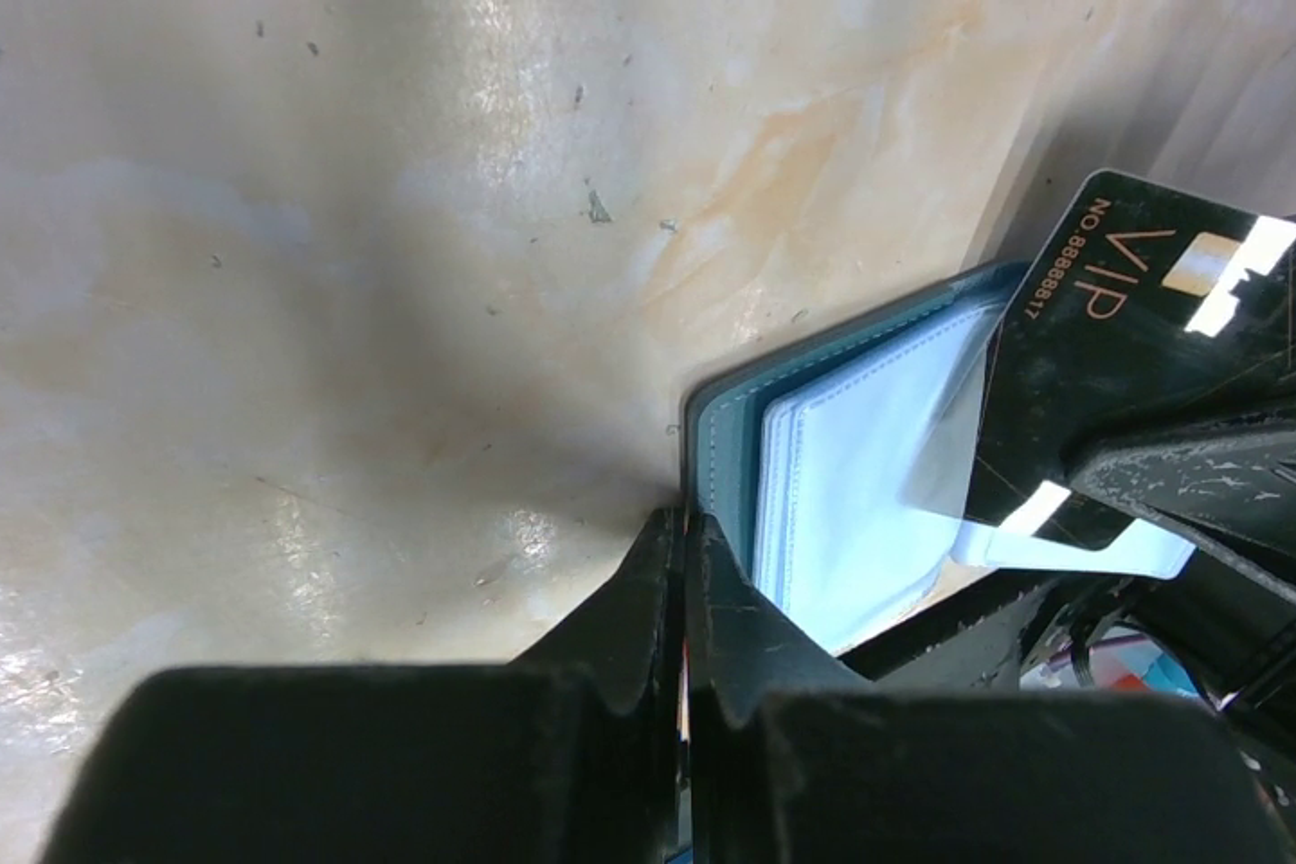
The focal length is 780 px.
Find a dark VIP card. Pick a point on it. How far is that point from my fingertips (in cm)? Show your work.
Where the fingertips would meet: pixel (680, 533), depth ≈ 14.9 cm
Dark VIP card: pixel (1185, 292), depth ≈ 13.8 cm
Ahead = object depth - fingertip depth = 13.8 - 14.9 = -1.1 cm
Right of the fingertips ≈ 9.0 cm
Down from the fingertips ≈ -4.4 cm
Distance = sqrt(ahead^2 + right^2 + down^2) = sqrt((-1.1)^2 + 9.0^2 + (-4.4)^2) = 10.1 cm
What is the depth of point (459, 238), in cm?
8.9
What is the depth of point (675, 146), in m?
0.097
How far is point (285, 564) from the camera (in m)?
0.107
